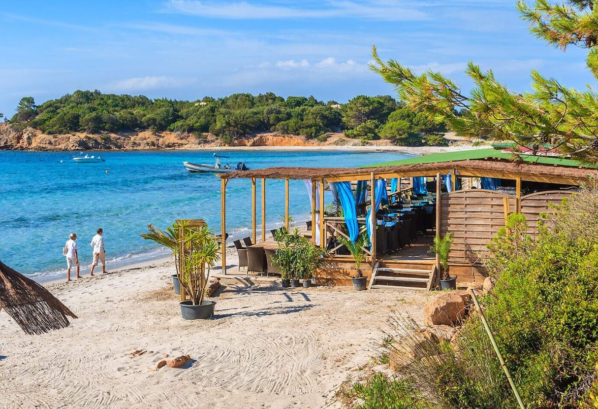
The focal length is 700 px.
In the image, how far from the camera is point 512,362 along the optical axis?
21.0 feet

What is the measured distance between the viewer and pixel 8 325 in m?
13.5

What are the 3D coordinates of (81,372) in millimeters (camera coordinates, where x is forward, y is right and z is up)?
(10241, -3271, -2537)

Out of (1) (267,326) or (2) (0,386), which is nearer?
(2) (0,386)

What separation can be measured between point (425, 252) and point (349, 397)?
971cm

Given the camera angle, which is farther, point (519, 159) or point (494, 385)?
point (519, 159)

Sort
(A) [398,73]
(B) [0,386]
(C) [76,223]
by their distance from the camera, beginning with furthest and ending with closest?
(C) [76,223]
(B) [0,386]
(A) [398,73]

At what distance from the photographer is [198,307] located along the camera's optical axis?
13109 mm

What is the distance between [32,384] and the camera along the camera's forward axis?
384 inches

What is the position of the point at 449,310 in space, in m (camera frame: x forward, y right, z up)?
(10.47, 2.10, -1.51)

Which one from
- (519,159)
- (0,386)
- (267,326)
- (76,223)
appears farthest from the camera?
(76,223)

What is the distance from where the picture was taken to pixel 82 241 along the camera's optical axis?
98.2 ft

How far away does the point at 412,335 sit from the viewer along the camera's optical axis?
27.8 ft

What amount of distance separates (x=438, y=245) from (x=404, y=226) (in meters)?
3.27

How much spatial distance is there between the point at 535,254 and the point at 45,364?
7.30 metres

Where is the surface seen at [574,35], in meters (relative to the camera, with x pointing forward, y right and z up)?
(8.70, 3.15, 1.97)

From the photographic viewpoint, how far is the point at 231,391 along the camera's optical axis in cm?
933

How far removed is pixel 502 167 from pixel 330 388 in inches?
303

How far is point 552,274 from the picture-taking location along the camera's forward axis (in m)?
7.27

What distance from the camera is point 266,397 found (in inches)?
359

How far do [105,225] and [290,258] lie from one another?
21.1 meters

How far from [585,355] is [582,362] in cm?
7

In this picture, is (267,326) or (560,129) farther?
(267,326)
